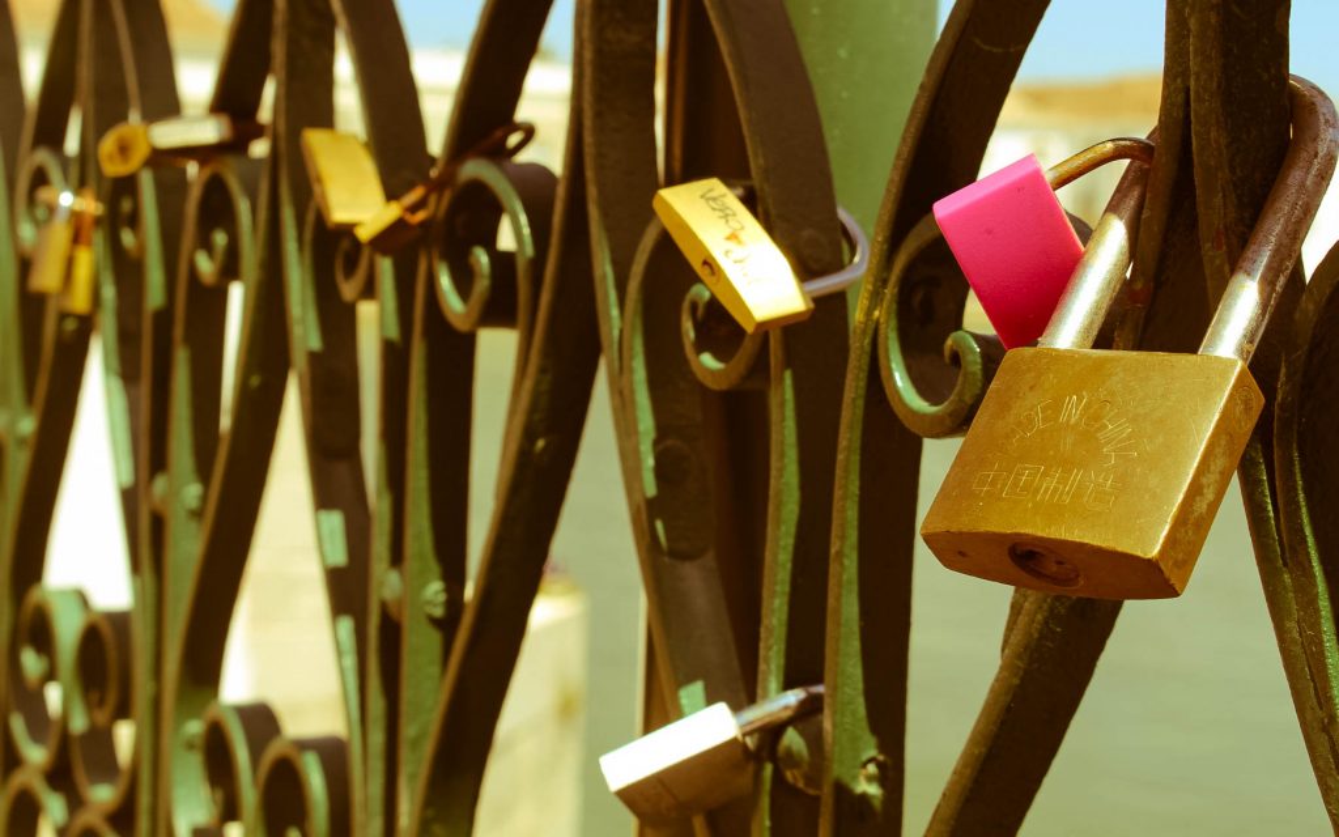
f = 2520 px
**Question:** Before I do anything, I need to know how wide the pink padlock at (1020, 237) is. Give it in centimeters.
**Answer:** 3.0 cm

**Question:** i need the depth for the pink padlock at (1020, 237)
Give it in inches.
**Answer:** 20.3 in

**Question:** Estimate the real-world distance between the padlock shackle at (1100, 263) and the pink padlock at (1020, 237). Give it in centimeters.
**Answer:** 1.8 cm

